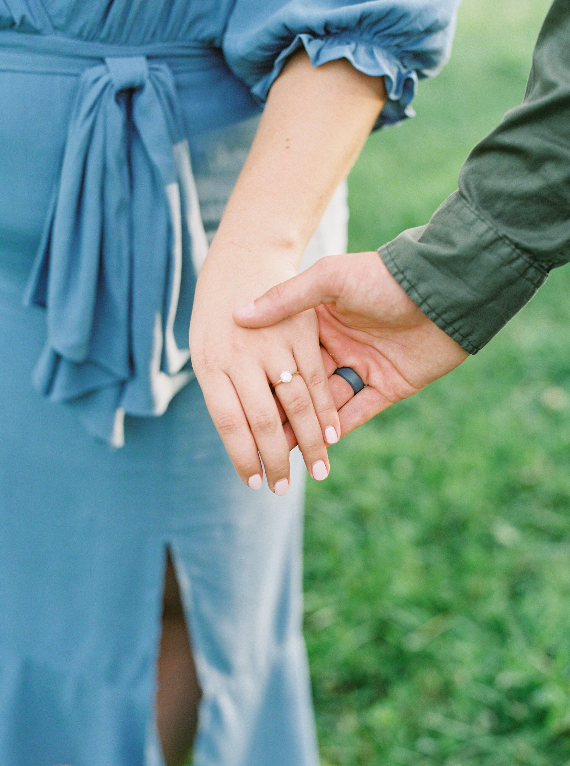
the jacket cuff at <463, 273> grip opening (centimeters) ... 9
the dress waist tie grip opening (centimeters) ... 12
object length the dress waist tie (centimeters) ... 28
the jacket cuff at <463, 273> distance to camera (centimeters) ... 72
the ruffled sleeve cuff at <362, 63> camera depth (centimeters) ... 76
